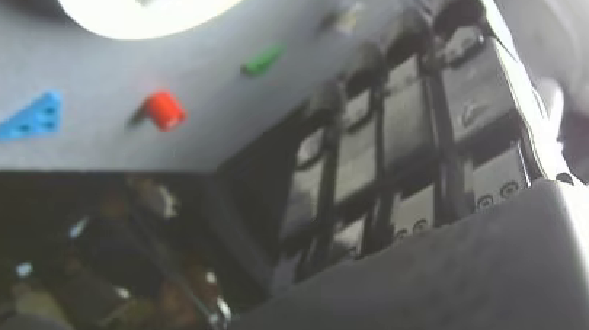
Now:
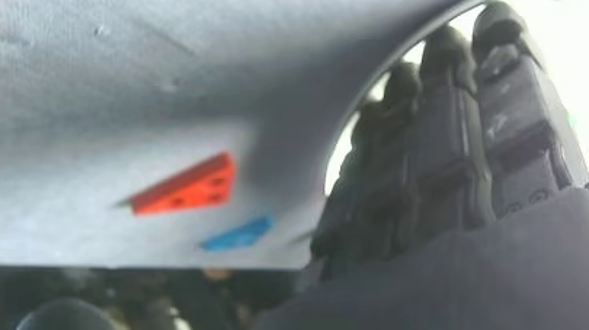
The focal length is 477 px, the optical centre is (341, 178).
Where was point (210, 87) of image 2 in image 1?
out of view
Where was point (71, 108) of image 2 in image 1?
out of view
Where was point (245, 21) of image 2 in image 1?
out of view
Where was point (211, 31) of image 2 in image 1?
out of view
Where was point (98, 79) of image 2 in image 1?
out of view
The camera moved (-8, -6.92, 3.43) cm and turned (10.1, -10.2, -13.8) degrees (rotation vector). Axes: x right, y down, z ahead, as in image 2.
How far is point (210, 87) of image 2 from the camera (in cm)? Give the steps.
Match in image 1: out of view, so can't triangulate
Depth ~ 16.5 cm
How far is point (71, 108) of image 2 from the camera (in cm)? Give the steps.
Match in image 1: out of view, so can't triangulate
Depth ~ 14.4 cm
